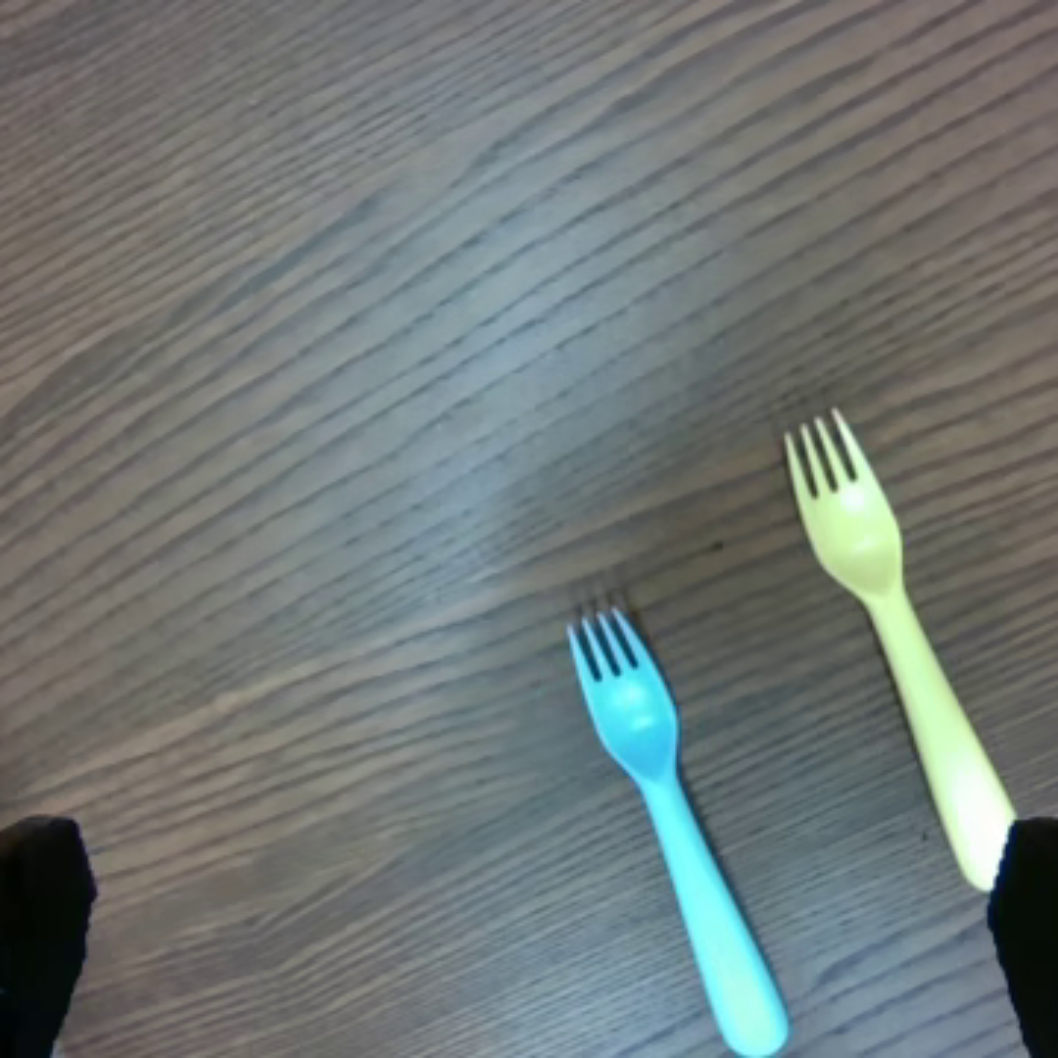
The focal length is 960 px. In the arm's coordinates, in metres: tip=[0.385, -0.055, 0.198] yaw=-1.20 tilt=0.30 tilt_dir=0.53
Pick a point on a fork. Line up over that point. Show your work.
Fork: pixel (624, 686)
Where the gripper would land: (563, 551)
Gap right in the image ≈ 0.020 m
Gap up in the image ≈ -0.041 m
Image right, in the arm's axes = (cos(yaw), sin(yaw)) = (cos(-1.20), sin(-1.20)) = (0.362, -0.932)
Image up, in the arm's axes = (-sin(yaw), cos(yaw)) = (0.932, 0.362)
Move = gap right × image right + gap up × image up = 0.020 × (0.362, -0.932) + (-0.041) × (0.932, 0.362) = (-0.031, -0.033) m
Target = tip + move = (0.385, -0.055) + (-0.031, -0.033) = (0.354, -0.088) m
Length of the move = √((-0.031)² + (-0.033)²) = 0.045 m
Lined up already (within 0.02 m)? 0.045 ≥ 0.02, so no
